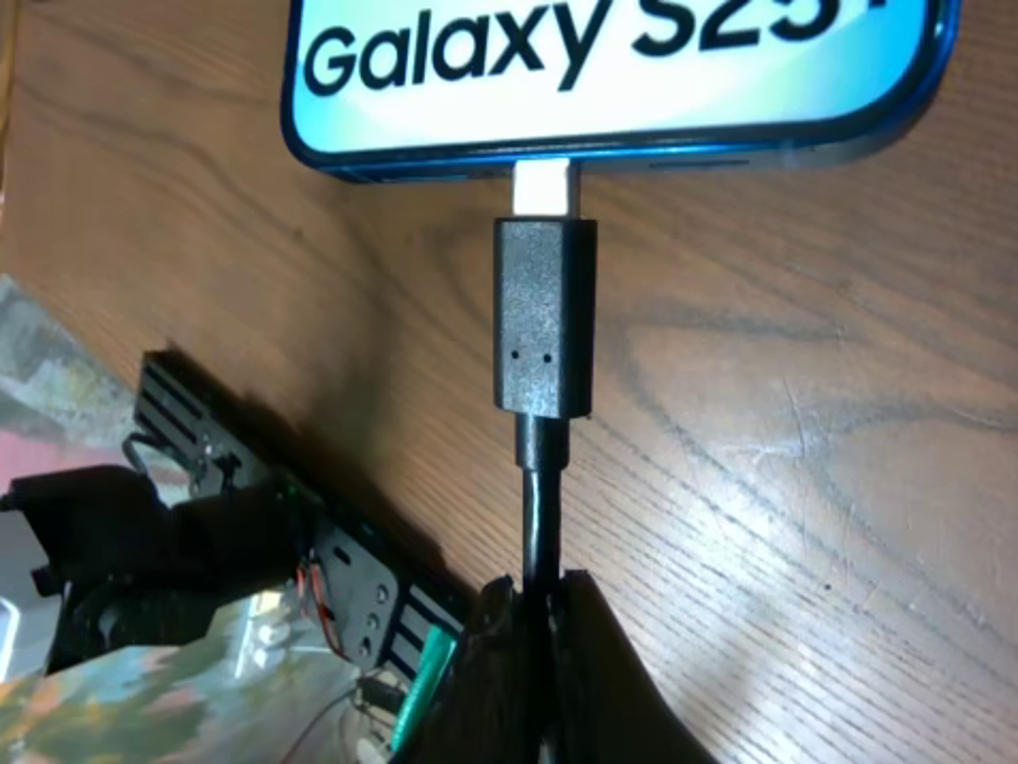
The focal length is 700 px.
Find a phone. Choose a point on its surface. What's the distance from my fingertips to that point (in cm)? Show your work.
Where the fingertips would meet: at (519, 635), depth ≈ 9.5 cm
Phone: at (444, 88), depth ≈ 8.1 cm
Forward = object depth - fingertip depth = 8.1 - 9.5 = -1.4 cm
Right of the fingertips ≈ -0.9 cm
Down from the fingertips ≈ -6.9 cm
Distance = sqrt(forward^2 + right^2 + down^2) = sqrt((-1.4)^2 + (-0.9)^2 + (-6.9)^2) = 7.1 cm
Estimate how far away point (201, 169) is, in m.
0.495
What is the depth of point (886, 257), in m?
0.244
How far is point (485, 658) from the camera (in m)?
0.072
